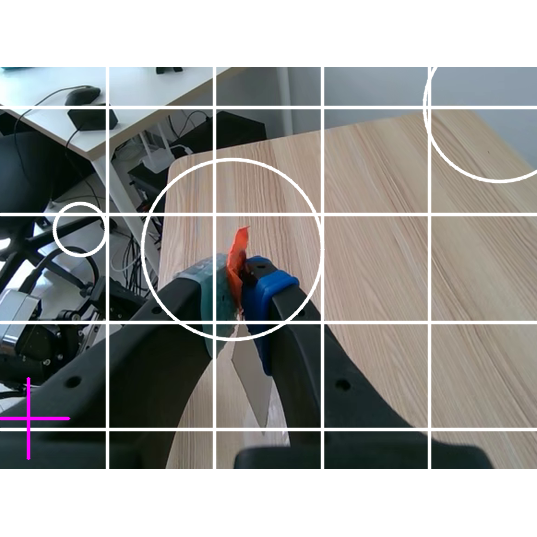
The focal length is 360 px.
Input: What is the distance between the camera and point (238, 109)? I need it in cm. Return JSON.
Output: {"result_cm": 137.0}
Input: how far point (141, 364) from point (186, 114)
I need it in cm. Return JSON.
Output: {"result_cm": 162.9}
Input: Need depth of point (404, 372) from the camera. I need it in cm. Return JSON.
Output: {"result_cm": 38.8}
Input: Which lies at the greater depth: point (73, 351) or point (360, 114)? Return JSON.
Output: {"result": "point (360, 114)"}
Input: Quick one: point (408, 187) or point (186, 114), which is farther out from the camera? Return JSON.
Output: {"result": "point (186, 114)"}
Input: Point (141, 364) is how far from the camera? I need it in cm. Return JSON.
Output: {"result_cm": 7.5}
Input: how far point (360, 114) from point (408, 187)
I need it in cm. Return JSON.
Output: {"result_cm": 62.3}
